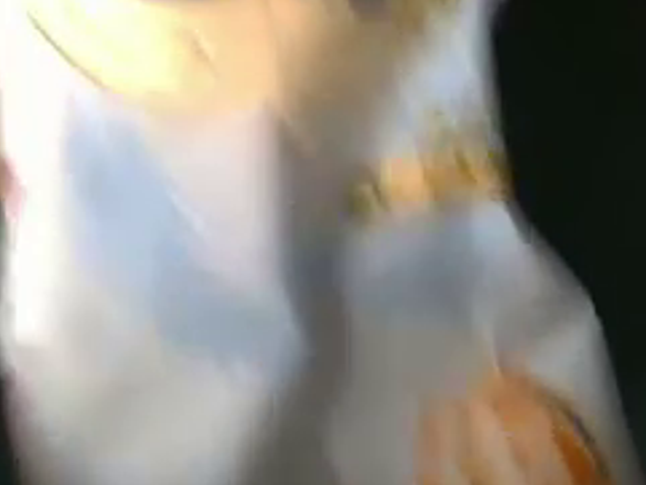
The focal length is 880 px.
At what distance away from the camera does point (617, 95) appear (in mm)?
225

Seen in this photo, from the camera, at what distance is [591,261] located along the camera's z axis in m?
0.22

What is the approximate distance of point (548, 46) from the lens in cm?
22.7

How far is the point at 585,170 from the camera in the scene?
221 mm

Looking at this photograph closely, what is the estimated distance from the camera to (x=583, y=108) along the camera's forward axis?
224mm
